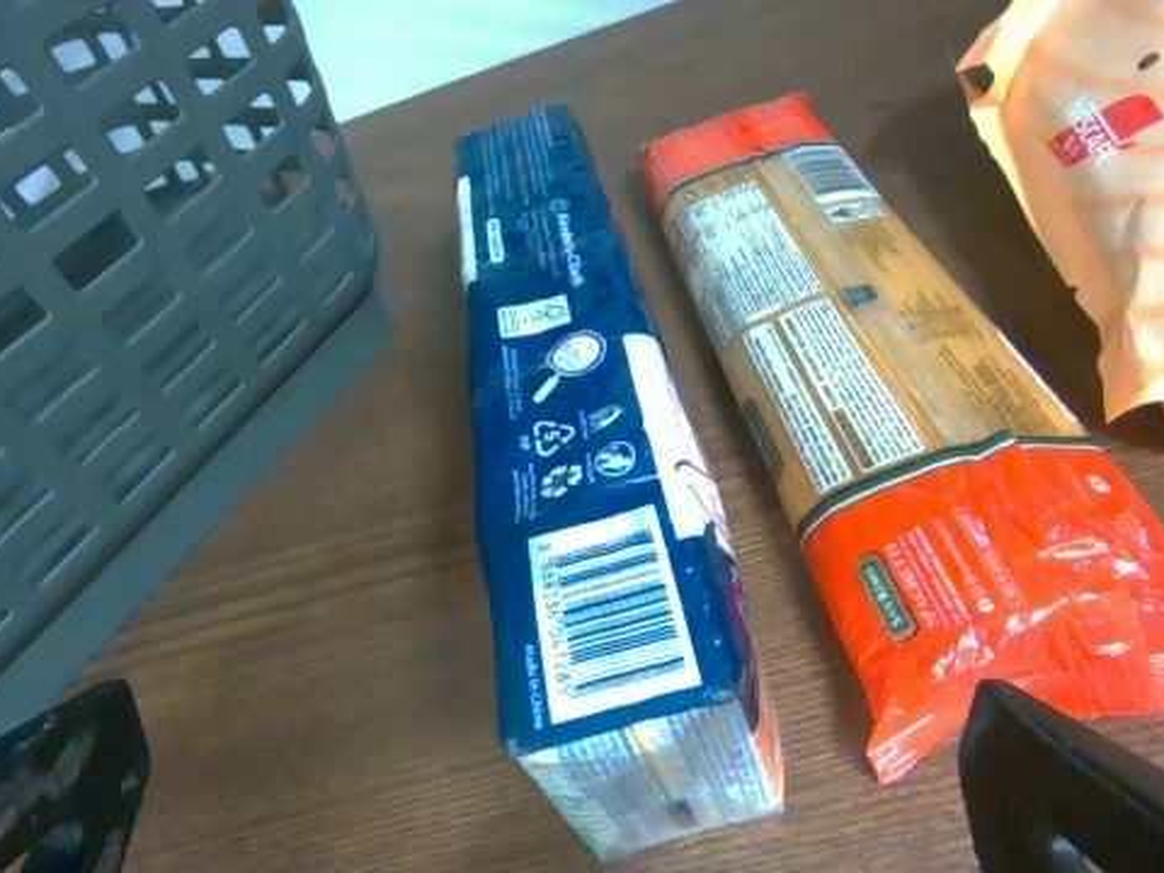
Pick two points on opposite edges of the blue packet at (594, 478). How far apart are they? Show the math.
Real size: about 5.8 cm
Opposite edges: (475, 508), (701, 453)
Size in pixels = sqrt((701 - 475)^2 + (508 - 453)^2) = 233 px
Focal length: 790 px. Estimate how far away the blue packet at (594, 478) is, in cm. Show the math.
Distance = focal length * real size / size in pixels = 790 * 5.8 / 233 = 19.7 cm
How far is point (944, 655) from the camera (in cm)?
18.9
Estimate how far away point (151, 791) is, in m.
0.252
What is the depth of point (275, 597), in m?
0.291
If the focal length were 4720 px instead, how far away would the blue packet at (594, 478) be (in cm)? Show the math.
Distance = focal length * real size / size in pixels = 4720 * 5.8 / 233 = 117.5 cm
